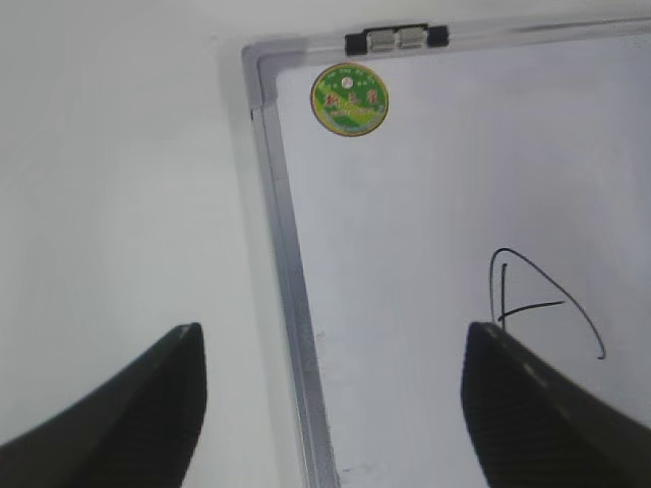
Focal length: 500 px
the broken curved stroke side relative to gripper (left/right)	Right.
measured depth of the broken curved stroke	13.4 inches.
